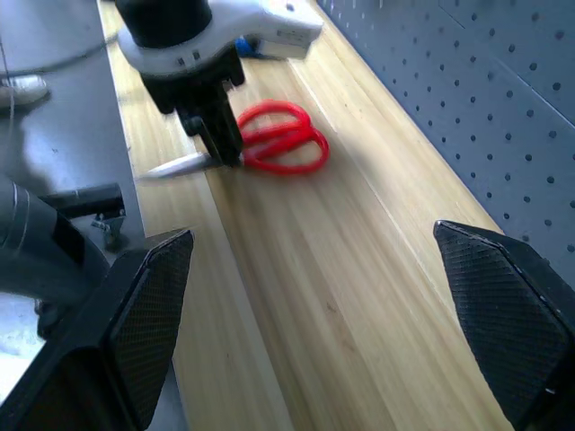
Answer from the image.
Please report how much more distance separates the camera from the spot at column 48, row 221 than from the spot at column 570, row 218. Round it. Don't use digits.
ten centimetres
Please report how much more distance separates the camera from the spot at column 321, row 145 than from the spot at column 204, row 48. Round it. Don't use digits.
fourteen centimetres
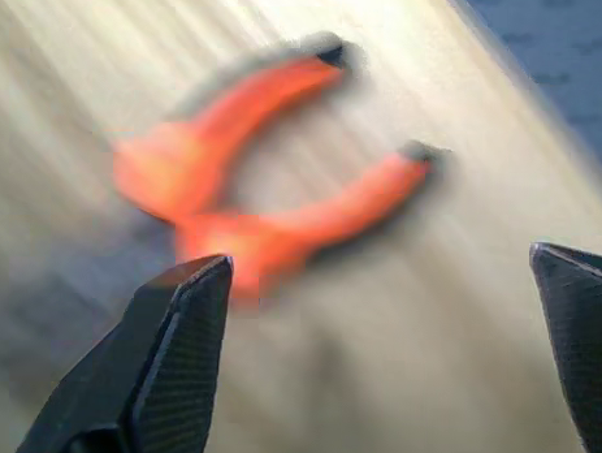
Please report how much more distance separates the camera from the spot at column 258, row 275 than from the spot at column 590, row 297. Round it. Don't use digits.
eight centimetres
